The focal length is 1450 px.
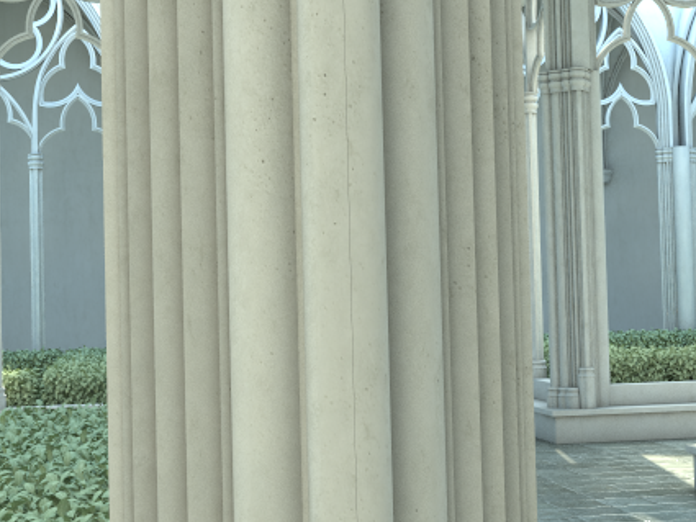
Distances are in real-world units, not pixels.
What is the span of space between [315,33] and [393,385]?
0.54 metres

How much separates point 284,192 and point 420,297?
261 millimetres

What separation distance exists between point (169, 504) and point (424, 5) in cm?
87

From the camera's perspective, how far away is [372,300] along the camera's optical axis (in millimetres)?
2106

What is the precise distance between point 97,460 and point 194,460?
4.63 meters

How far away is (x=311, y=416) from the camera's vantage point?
6.94 ft

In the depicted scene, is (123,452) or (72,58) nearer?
(123,452)

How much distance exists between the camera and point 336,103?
210 centimetres

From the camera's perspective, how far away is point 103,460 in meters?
6.77

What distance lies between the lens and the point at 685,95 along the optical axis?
986 inches

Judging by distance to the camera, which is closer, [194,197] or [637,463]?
[194,197]

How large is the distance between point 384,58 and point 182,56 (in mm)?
317

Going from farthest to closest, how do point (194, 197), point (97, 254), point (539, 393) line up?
1. point (97, 254)
2. point (539, 393)
3. point (194, 197)

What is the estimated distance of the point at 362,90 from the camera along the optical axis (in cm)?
211

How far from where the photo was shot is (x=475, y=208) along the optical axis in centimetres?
235

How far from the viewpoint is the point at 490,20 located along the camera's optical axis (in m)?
2.41

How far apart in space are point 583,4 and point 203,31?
46.2 ft

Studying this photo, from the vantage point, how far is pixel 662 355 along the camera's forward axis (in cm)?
1676

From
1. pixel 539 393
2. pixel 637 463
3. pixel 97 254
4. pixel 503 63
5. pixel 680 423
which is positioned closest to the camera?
pixel 503 63

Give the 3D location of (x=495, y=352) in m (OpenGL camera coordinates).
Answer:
(0.24, -0.15, -2.35)

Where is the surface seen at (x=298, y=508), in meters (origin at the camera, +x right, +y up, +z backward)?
(-0.07, -0.37, -2.16)

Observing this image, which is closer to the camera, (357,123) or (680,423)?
(357,123)

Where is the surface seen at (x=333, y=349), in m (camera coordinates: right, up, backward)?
(-0.02, -0.13, -2.09)
